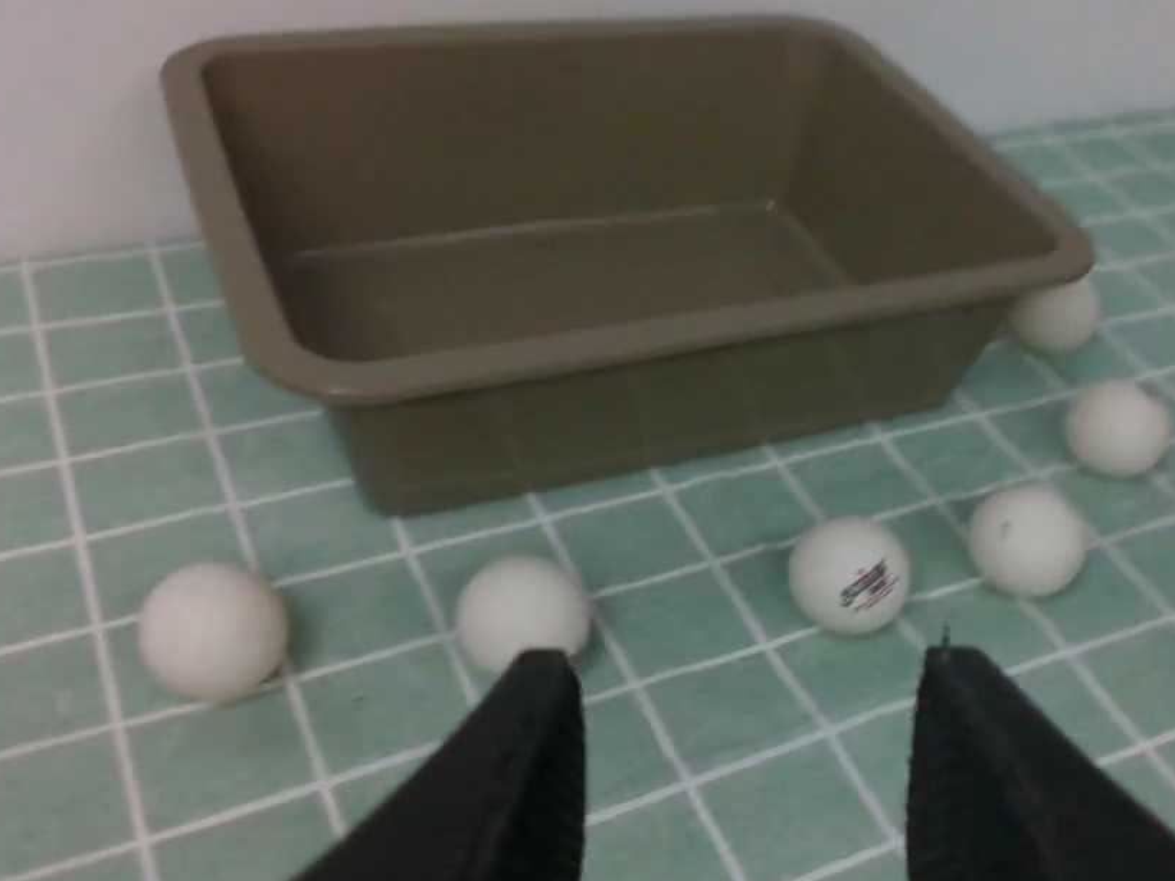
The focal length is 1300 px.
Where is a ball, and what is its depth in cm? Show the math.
Location: (210, 621)
Edges: (213, 565), (213, 701)
Apparent size = 701 - 565 = 136 px
Physical size ~ 3.9 cm
Distance from the camera = focal length * physical size / apparent size = 1300 * 3.9 / 136 = 37.3 cm
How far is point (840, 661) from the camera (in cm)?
43.0
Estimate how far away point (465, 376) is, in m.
0.375
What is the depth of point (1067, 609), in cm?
46.2
